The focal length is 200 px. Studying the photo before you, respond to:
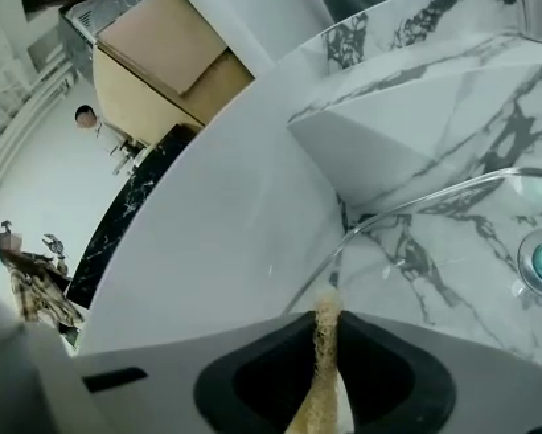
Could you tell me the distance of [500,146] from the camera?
0.205 feet

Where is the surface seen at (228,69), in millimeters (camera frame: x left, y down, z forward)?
(134, -387, 477)

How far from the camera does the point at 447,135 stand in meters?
0.083

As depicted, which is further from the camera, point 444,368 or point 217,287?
point 217,287

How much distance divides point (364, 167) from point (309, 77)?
0.331 feet

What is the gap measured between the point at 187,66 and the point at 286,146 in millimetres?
445

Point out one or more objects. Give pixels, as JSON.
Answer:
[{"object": "glass lid", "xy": [459, 271]}, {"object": "yellow-brown scouring sponge", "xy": [315, 392]}]

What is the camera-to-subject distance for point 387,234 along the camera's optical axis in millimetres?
171

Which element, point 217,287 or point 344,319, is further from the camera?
point 217,287

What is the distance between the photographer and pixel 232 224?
131 mm

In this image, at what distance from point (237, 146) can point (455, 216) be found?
189 millimetres

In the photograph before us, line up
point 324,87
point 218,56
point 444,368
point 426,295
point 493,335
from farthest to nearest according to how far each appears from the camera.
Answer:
point 218,56 → point 324,87 → point 426,295 → point 493,335 → point 444,368

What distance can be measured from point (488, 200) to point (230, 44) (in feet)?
2.053

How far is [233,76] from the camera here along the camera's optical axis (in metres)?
0.490

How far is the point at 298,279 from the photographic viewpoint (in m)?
0.170

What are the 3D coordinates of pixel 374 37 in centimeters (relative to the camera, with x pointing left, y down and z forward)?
(-7.4, -14.8, 11.4)

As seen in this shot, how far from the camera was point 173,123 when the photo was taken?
0.519 meters

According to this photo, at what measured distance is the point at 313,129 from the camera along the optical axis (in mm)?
140
